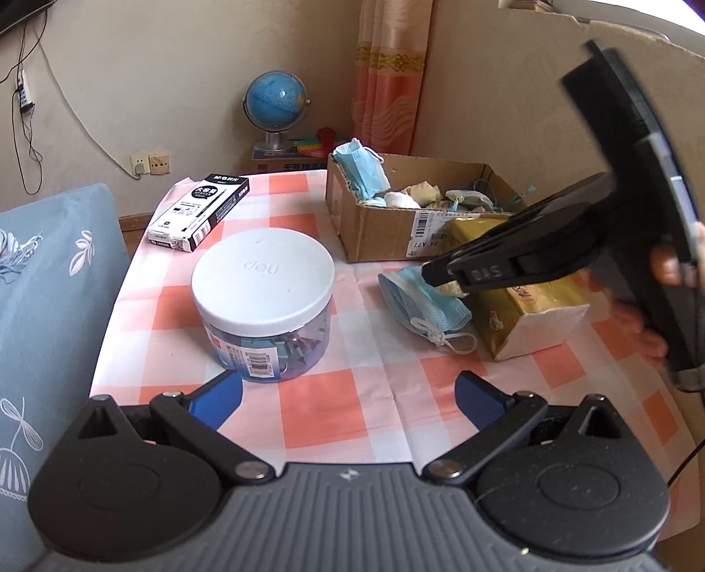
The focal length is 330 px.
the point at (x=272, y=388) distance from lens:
22.5 cm.
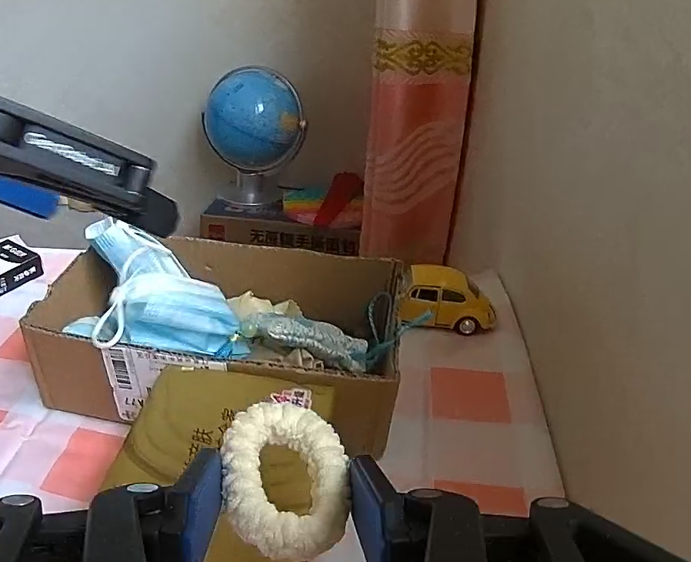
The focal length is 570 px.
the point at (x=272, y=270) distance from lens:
41.5 cm.
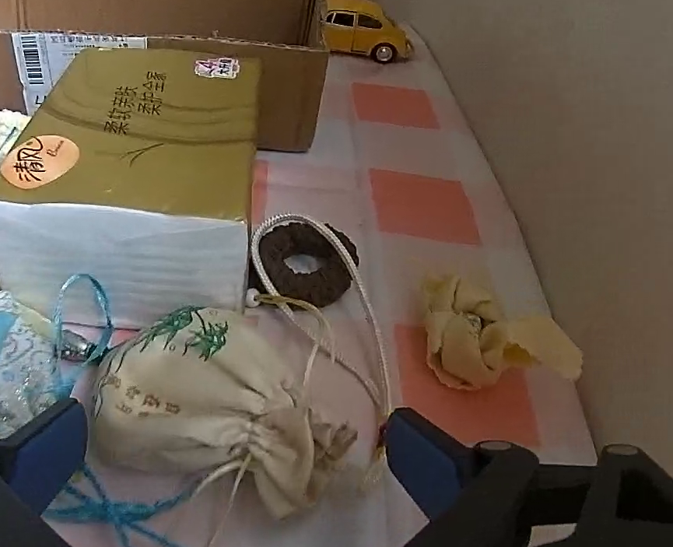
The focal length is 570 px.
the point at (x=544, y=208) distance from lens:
28.9 cm.
